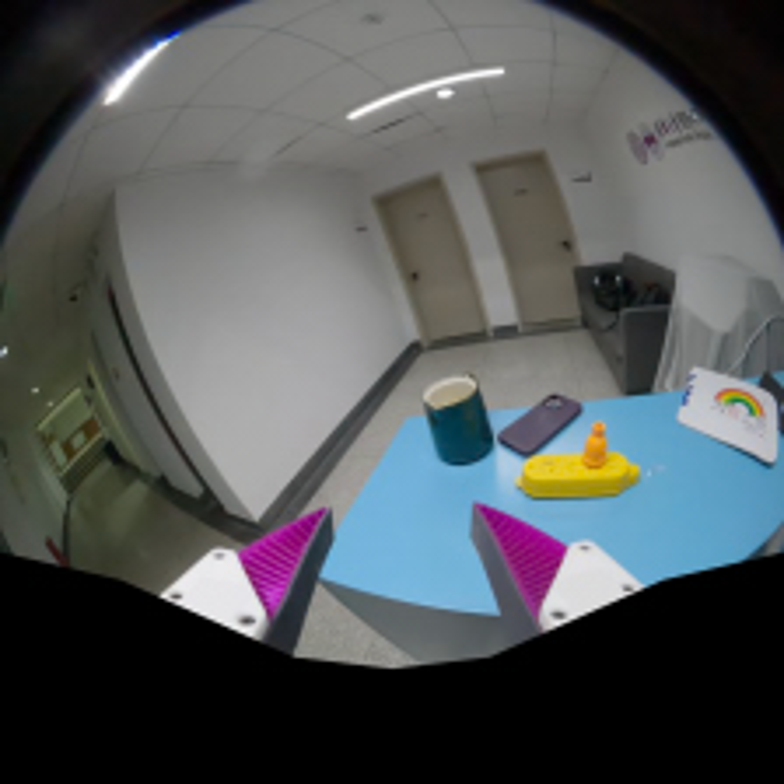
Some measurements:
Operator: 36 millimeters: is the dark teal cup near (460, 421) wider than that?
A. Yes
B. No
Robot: A
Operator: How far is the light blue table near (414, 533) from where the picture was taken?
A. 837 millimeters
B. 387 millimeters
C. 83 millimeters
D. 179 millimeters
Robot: B
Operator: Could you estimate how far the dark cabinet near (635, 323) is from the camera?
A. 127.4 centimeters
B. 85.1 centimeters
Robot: A
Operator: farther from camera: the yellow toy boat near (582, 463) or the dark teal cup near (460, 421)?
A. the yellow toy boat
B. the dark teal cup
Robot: B
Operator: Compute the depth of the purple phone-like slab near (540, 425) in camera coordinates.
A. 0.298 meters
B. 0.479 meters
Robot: B
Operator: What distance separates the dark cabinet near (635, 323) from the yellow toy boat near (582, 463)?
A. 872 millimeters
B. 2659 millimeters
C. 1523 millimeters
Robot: C
